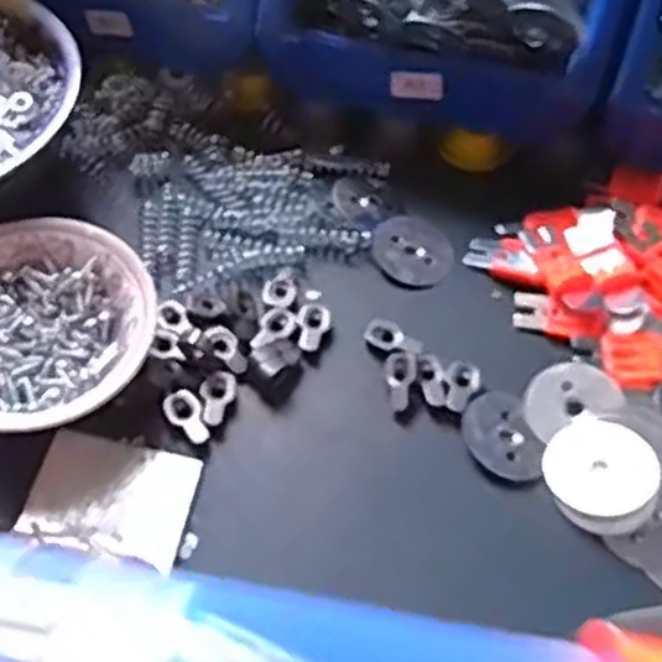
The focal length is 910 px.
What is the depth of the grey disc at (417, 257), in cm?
53.3
